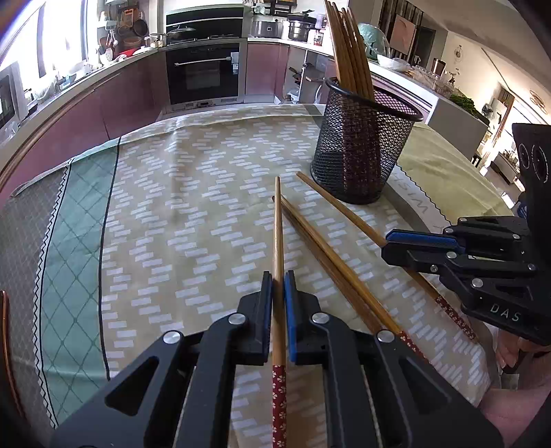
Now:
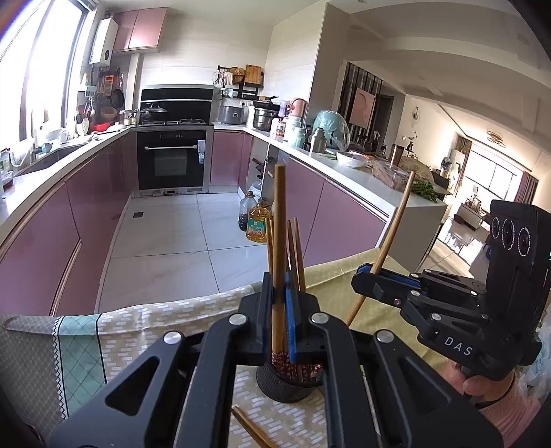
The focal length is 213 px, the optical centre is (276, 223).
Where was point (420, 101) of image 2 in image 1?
[463, 41]
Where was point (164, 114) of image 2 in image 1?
[193, 33]
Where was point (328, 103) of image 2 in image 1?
[366, 21]
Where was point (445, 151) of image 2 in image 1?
[487, 98]
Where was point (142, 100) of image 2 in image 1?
[167, 24]
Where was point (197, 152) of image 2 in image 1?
[231, 64]
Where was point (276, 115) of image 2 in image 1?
[313, 27]
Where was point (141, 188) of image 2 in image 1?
[173, 103]
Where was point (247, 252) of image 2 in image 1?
hidden
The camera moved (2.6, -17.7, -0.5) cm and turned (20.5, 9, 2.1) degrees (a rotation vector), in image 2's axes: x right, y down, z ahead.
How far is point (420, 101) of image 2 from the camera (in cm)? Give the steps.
In image 1: (463, 41)
Lens distortion: too large to triangulate
Estimated depth ≈ 345.7 cm
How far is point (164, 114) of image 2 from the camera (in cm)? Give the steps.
In image 1: (193, 33)
Lens distortion: too large to triangulate
Estimated depth ≈ 186.0 cm
